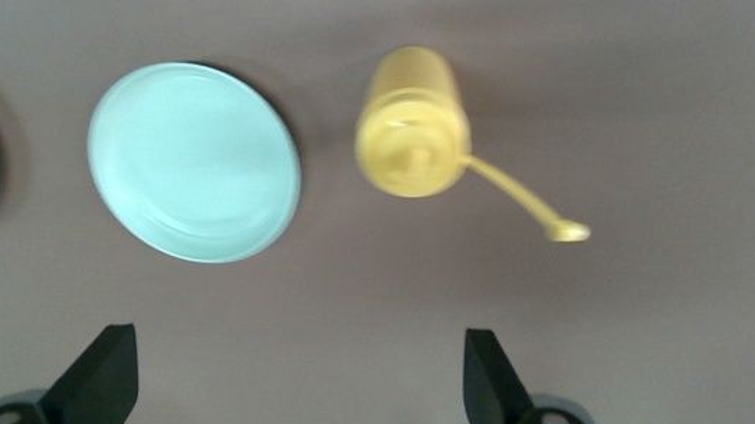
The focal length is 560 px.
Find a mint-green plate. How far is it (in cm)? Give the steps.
Location: (193, 157)
Opposite edges: (115, 84), (273, 241)
Span in the image = sqrt((273 - 115)^2 + (241 - 84)^2) = 223 px
Physical span ≈ 20.3 cm
Depth = focal length * physical span / span in the image = 560 * 20.3 / 223 = 51.0 cm
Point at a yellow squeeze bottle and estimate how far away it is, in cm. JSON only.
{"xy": [414, 127], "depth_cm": 31.7}
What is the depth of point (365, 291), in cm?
56.2
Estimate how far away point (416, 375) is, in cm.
59.0
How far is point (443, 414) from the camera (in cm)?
60.4
